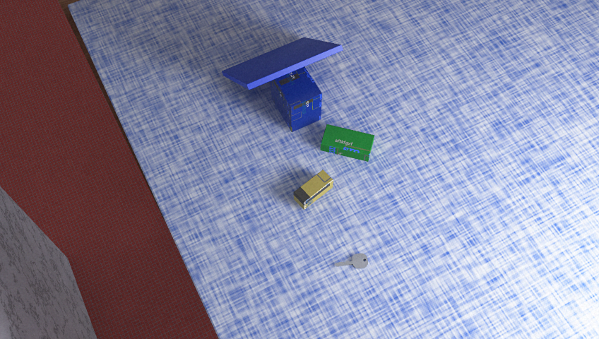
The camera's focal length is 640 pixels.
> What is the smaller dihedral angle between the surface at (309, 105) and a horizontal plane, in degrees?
roughly 90°
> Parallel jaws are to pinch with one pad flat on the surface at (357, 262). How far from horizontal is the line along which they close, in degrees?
roughly 89°
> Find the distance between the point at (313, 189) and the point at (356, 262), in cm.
roughly 11.8cm
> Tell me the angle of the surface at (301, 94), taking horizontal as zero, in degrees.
roughly 0°
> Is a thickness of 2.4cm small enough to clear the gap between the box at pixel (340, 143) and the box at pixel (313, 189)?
yes
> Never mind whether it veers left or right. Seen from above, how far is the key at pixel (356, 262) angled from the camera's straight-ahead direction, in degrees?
roughly 82°
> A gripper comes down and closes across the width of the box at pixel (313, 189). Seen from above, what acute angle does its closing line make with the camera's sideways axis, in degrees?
roughly 50°
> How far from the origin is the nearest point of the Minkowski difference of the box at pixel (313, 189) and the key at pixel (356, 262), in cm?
roughly 9.2cm
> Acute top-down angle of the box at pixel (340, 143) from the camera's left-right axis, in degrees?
roughly 16°
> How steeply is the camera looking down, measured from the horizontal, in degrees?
roughly 62°
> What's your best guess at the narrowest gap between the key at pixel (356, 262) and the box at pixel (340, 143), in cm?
roughly 14.6cm
